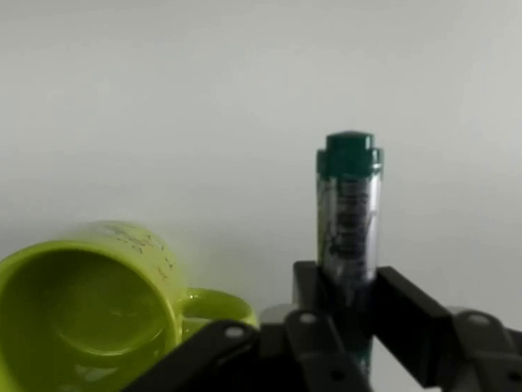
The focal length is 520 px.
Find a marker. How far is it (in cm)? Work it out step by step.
Position in the image: (350, 160)
Edges: (318, 252), (376, 252)
Apparent span = 376 - 318 = 58 px
Physical span ~ 1.7 cm
Distance = focal length * physical span / apparent span = 520 * 1.7 / 58 = 15.2 cm
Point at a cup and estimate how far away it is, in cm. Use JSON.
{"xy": [81, 307], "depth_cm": 29.4}
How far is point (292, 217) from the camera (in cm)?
30.9
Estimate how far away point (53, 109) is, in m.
0.29
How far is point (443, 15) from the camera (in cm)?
30.2
